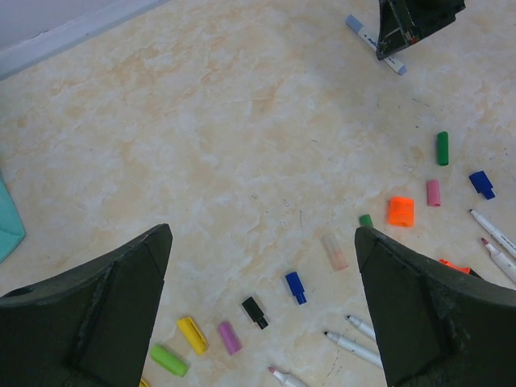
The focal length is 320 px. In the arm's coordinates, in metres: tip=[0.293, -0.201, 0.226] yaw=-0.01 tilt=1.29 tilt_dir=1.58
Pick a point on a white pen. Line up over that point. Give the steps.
White pen: at (344, 343)
Spot straight below the gripper: (280, 289)
Error right in the picture ≈ 0.064 m
Error up in the picture ≈ -0.051 m
Picture right, in the arm's axes = (cos(yaw), sin(yaw)) = (cos(-0.01), sin(-0.01)) = (1.000, -0.010)
Picture up, in the arm's axes = (-sin(yaw), cos(yaw)) = (0.010, 1.000)
Move = error right × picture right + error up × picture up = 0.064 × (1.000, -0.010) + (-0.051) × (0.010, 1.000) = (0.063, -0.052) m
New position = tip + move = (0.293, -0.201) + (0.063, -0.052) = (0.356, -0.253) m
Distance to move = √(0.063² + (-0.052)²) = 0.082 m
Lined up before the move (within 0.02 m)? 0.082 ≥ 0.02, so no
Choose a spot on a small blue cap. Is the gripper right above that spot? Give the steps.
Small blue cap: at (293, 278)
Spot straight below the gripper: (280, 289)
Error right in the picture ≈ 0.014 m
Error up in the picture ≈ 0.011 m
Picture right, in the arm's axes = (cos(yaw), sin(yaw)) = (cos(-0.01), sin(-0.01)) = (1.000, -0.010)
Picture up, in the arm's axes = (-sin(yaw), cos(yaw)) = (0.010, 1.000)
Move = error right × picture right + error up × picture up = 0.014 × (1.000, -0.010) + 0.011 × (0.010, 1.000) = (0.014, 0.011) m
New position = tip + move = (0.293, -0.201) + (0.014, 0.011) = (0.307, -0.190) m
Distance to move = √(0.014² + 0.011²) = 0.018 m
Lined up (within 0.02 m)? 0.018 < 0.02, so yes
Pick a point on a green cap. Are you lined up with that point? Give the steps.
Green cap: at (160, 355)
Spot straight below the gripper: (280, 289)
Error right in the picture ≈ -0.122 m
Error up in the picture ≈ -0.064 m
Picture right, in the arm's axes = (cos(yaw), sin(yaw)) = (cos(-0.01), sin(-0.01)) = (1.000, -0.010)
Picture up, in the arm's axes = (-sin(yaw), cos(yaw)) = (0.010, 1.000)
Move = error right × picture right + error up × picture up = -0.122 × (1.000, -0.010) + (-0.064) × (0.010, 1.000) = (-0.123, -0.063) m
New position = tip + move = (0.293, -0.201) + (-0.123, -0.063) = (0.170, -0.264) m
Distance to move = √((-0.123)² + (-0.063)²) = 0.138 m
Lined up (within 0.02 m)? 0.138 ≥ 0.02, so no
